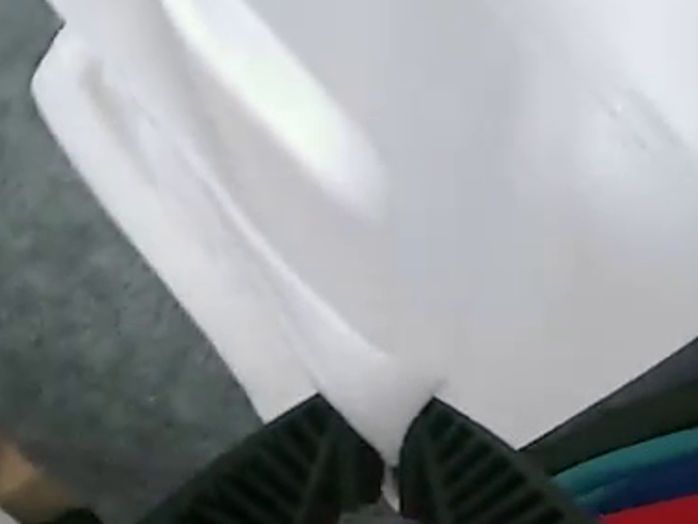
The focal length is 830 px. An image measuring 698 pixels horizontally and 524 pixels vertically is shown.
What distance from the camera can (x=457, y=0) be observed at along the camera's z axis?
17.8cm

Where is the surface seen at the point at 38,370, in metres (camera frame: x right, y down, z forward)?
(-0.086, 0.031, 0.247)

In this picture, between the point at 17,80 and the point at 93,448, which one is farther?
the point at 93,448

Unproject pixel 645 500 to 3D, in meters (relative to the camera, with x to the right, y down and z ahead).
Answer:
(0.076, 0.061, 0.208)

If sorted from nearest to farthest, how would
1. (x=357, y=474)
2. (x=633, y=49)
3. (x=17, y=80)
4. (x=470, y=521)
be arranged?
(x=470, y=521) → (x=357, y=474) → (x=633, y=49) → (x=17, y=80)

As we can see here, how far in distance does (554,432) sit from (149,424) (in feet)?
0.384

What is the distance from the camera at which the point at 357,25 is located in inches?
6.91

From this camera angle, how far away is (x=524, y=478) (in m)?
0.106

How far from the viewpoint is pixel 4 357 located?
0.246 metres

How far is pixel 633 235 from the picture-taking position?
0.633ft

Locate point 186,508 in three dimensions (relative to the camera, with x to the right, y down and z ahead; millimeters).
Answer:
(-19, 29, 100)

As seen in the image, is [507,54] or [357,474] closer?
[357,474]

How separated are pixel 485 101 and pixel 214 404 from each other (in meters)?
0.120

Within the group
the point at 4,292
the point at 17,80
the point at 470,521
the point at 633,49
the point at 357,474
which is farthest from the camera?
the point at 4,292

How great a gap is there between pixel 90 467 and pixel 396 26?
0.162m

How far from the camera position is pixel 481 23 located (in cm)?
17.9

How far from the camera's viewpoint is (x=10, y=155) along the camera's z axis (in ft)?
0.723

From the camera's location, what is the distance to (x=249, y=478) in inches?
4.24

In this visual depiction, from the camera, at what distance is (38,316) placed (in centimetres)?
24.0

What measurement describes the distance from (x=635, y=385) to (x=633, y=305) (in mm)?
39

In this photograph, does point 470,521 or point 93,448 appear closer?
point 470,521

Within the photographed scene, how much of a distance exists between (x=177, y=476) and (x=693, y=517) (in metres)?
0.148
